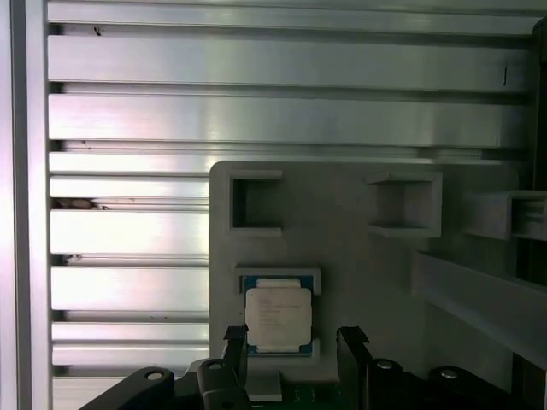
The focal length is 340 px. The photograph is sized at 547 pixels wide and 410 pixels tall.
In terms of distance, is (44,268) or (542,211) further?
(44,268)

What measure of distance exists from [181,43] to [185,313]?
7.39 inches

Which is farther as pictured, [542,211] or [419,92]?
[419,92]

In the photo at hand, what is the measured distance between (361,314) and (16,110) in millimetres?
276

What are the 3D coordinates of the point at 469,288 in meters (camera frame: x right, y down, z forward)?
(0.101, 0.041, 0.173)

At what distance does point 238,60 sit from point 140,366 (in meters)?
0.226

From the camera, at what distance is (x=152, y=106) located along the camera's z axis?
0.759ft

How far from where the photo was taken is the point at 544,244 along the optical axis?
22.7 centimetres

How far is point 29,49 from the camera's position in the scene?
0.227 metres

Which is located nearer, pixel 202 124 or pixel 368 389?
pixel 368 389

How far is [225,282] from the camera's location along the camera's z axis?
0.758 ft

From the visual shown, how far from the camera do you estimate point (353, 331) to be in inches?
5.37

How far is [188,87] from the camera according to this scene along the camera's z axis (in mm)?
232

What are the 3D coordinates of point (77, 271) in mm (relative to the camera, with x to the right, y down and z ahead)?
(-137, 43, 234)

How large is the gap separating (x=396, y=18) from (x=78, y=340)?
1.048 ft

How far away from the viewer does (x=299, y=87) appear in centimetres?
23.4

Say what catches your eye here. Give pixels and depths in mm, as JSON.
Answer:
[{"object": "cpu", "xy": [278, 317], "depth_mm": 218}]

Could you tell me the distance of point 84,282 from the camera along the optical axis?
0.771ft
